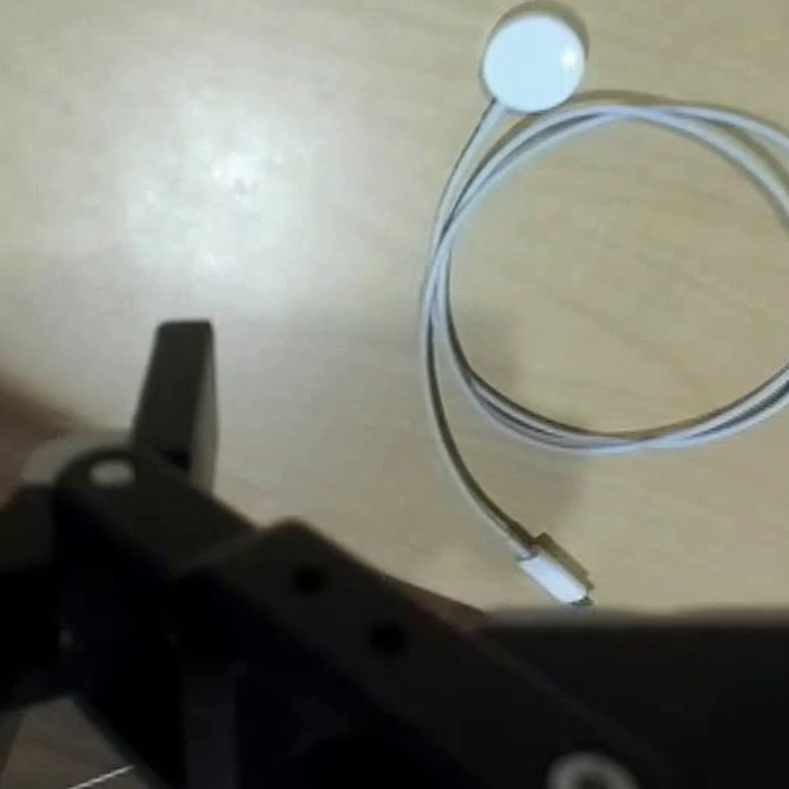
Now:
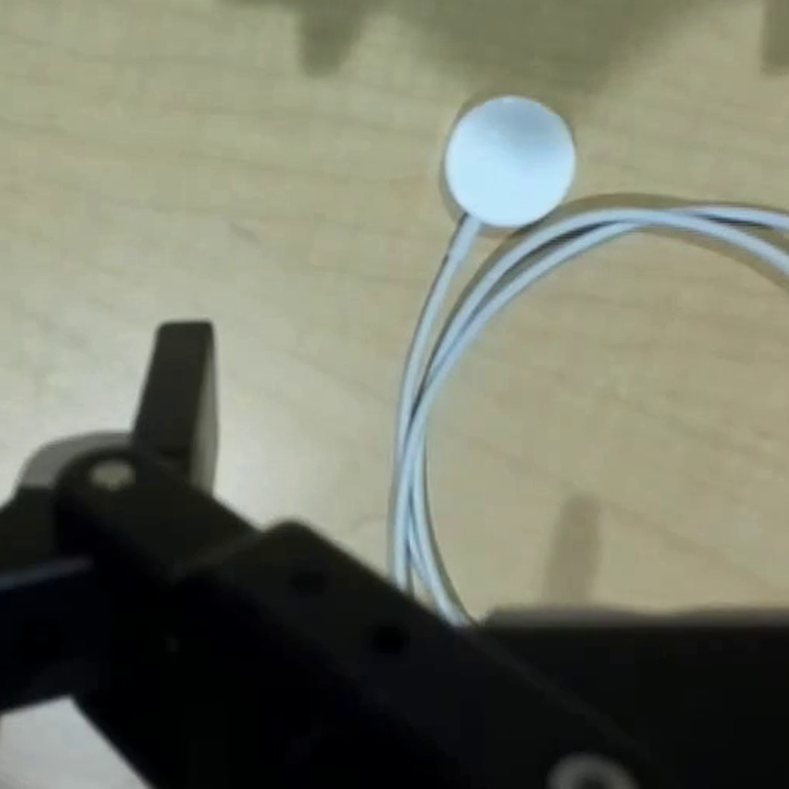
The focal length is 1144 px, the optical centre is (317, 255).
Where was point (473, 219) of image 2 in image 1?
[501, 103]
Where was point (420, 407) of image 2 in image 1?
[448, 230]
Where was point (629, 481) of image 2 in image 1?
[599, 293]
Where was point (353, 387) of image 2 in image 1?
[400, 211]
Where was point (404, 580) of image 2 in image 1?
[426, 345]
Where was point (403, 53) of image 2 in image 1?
out of view
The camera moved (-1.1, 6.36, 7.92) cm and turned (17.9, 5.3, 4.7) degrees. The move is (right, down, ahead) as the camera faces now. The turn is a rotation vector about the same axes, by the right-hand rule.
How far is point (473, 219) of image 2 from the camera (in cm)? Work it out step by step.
In image 1: (501, 103)
Lens distortion: small
Without the rotation = (501, 103) rotated by (-17.9, -5.3, -4.7) degrees = (396, 453)
Disparity in y = 453 - 219 = 234 px
Pixels from centre = 453 - 255 = 198 px
Depth = (focal length * move down - pixels from centre * move ahead) / disparity = (1144 * 6.36 - 198 * 7.92) / 234 = (7275.84 - 1568.16) / 234 = 5707.68 / 234 = 24.4 cm
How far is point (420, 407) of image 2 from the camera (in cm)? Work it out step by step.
In image 1: (448, 230)
Lens distortion: small
Without the rotation = (448, 230) rotated by (-17.9, -5.3, -4.7) degrees = (357, 589)
Disparity in y = 589 - 407 = 182 px
Pixels from centre = 589 - 255 = 334 px
Depth = (focal length * move down - pixels from centre * move ahead) / disparity = (1144 * 6.36 - 334 * 7.92) / 182 = (7275.84 - 2645.28) / 182 = 4630.56 / 182 = 25.4 cm
